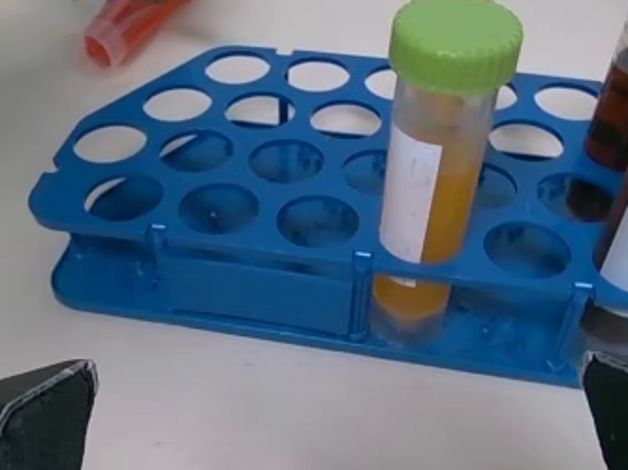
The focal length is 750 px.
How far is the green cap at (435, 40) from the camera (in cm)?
18.8
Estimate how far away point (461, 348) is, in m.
0.26
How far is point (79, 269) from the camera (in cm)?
29.2
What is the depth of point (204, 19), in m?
0.43
